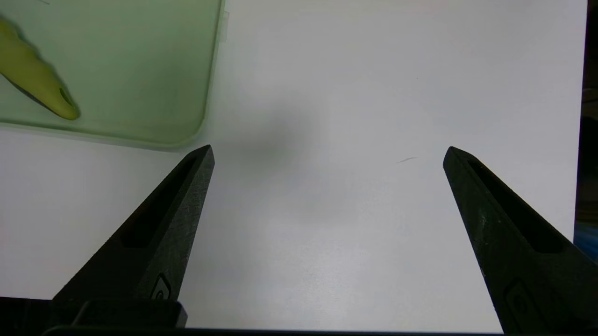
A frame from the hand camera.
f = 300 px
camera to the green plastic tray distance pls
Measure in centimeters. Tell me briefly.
Somewhere near 27.6 centimetres.
